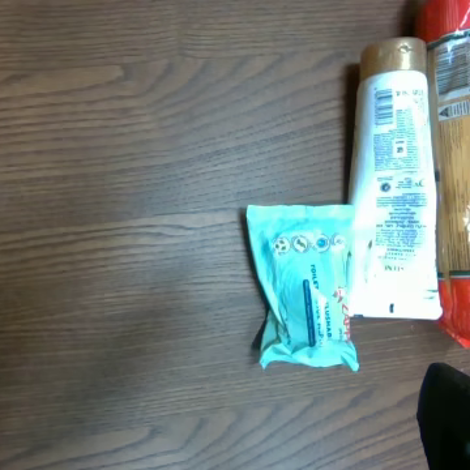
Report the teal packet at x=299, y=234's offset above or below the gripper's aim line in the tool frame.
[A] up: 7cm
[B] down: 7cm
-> B
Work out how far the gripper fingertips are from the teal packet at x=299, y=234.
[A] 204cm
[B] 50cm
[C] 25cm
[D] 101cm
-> C
